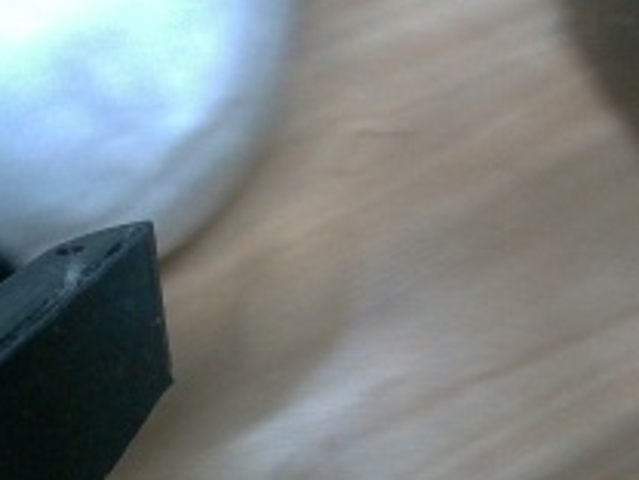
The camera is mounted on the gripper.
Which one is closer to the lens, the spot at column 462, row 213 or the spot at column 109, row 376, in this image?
The spot at column 109, row 376 is closest.
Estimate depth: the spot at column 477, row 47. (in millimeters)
The camera is 174 millimeters from the spot at column 477, row 47.
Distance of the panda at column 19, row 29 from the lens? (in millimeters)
Maybe 90 millimeters.
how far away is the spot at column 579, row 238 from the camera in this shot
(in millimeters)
Approximately 141 millimeters.
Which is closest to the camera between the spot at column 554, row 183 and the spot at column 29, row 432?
The spot at column 29, row 432 is in front.
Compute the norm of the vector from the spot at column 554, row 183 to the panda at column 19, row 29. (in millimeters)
Straight line: 110 millimeters.
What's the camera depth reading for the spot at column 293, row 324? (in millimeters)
Looks like 143 millimeters.
